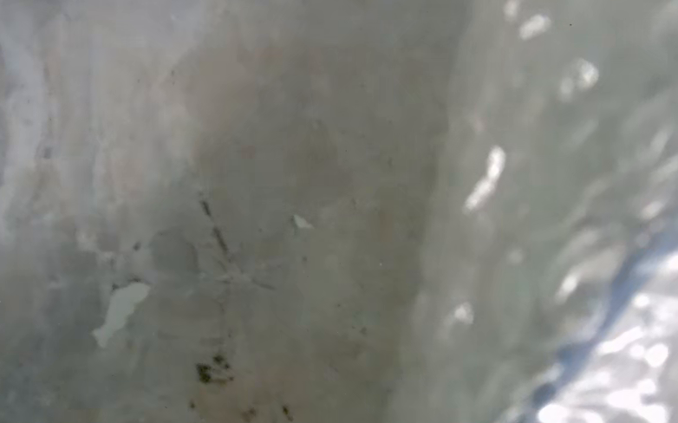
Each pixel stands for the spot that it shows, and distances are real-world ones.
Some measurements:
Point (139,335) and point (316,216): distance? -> 3.5 cm
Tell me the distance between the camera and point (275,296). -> 10.3 cm
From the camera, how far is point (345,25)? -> 10.7 cm
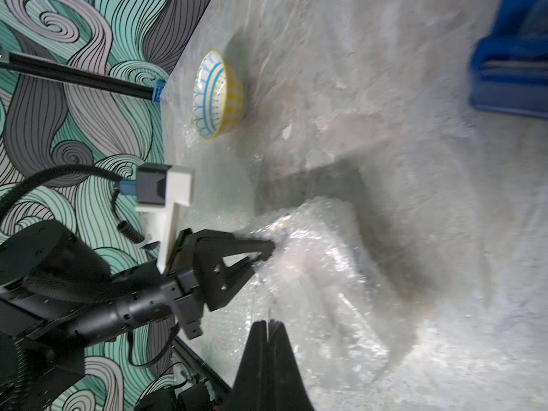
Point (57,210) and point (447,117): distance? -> 82.9 cm
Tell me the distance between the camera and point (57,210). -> 59.3 cm
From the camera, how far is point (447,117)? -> 17.7 cm
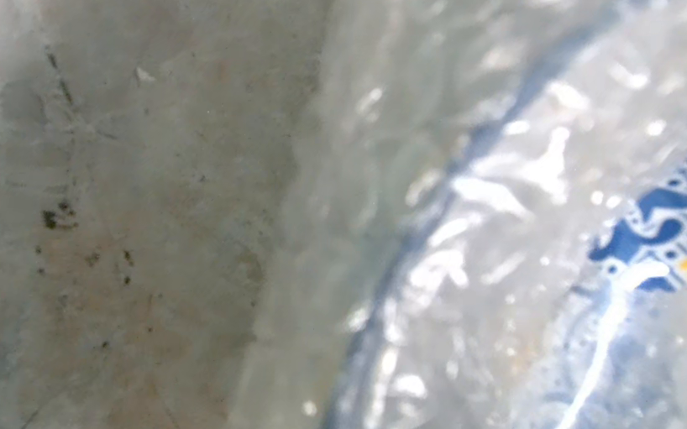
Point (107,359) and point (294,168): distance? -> 5.0 cm
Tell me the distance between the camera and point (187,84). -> 10.1 cm
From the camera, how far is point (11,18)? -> 8.5 cm
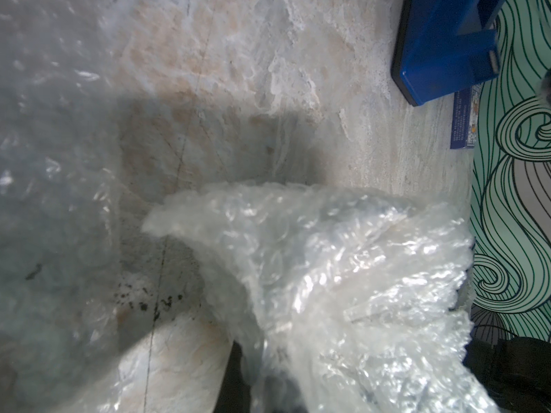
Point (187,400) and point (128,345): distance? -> 4.7 cm
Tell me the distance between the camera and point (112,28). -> 8.0 cm
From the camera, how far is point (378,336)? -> 10.6 cm
